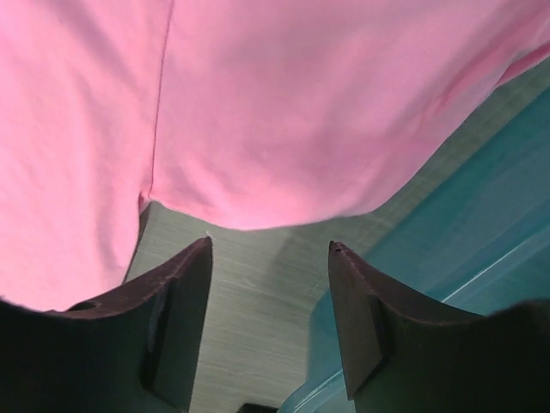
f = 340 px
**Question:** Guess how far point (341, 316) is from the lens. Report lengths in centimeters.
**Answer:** I'd say 11.9 centimeters.

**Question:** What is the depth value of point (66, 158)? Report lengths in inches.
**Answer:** I'd say 7.0 inches.

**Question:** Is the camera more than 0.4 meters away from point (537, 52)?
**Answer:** no

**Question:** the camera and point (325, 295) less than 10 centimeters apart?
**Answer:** no

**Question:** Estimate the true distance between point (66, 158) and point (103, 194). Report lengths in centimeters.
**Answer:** It comes to 2.7 centimeters.

